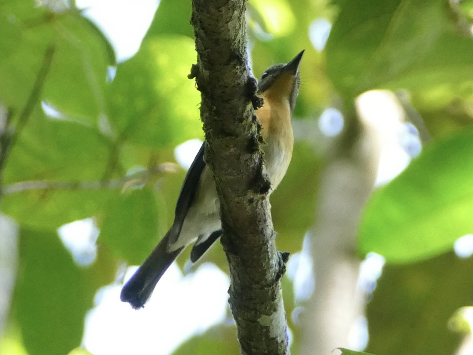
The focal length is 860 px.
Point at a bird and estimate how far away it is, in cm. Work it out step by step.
Location: (203, 185)
Opposite edges: (131, 306), (303, 50)
Size in the image = √((303 - 131)² + (306 - 50)²) = 308 px
Actual size ≈ 14.0 cm
Distance = focal length × actual size / size in the image = 860 × 14.0 / 308 = 39.1 cm
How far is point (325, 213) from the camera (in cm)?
39.9
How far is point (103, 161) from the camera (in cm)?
30.1
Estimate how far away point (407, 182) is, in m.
0.283
